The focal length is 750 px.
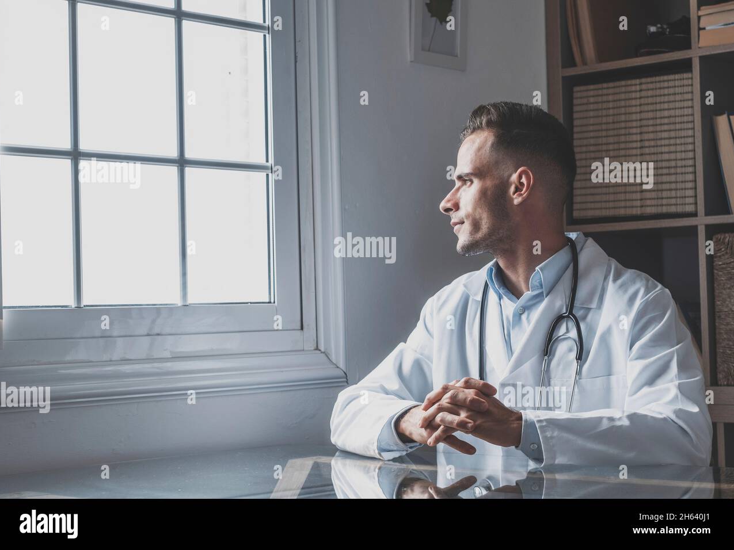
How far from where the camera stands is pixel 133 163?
1637mm

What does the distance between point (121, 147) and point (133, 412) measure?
57 cm

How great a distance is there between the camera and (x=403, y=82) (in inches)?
76.1

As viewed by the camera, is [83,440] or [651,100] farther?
[651,100]

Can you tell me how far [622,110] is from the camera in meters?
2.09

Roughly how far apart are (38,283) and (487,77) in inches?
51.1

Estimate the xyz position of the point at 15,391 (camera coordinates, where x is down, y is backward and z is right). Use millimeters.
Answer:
(217, -1390, -653)

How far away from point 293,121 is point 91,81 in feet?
1.55

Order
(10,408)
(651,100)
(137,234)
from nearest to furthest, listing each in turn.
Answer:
(10,408)
(137,234)
(651,100)

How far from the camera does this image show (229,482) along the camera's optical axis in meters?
1.20

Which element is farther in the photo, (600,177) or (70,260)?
(600,177)

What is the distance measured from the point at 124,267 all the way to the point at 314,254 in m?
0.45

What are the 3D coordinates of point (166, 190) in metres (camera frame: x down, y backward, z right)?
(-0.19, -1.68, -0.45)

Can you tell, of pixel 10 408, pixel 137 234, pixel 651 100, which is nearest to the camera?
pixel 10 408

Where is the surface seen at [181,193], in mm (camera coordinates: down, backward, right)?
(-185, -1697, -420)

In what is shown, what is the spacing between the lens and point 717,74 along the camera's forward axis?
6.62ft

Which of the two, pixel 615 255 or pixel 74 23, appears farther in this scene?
pixel 615 255

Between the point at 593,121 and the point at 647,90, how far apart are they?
0.54 feet

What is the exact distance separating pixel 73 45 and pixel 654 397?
1.35 metres

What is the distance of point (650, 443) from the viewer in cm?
127

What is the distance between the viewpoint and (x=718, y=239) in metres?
1.94

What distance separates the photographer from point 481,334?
64.0 inches

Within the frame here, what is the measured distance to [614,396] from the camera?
1476mm
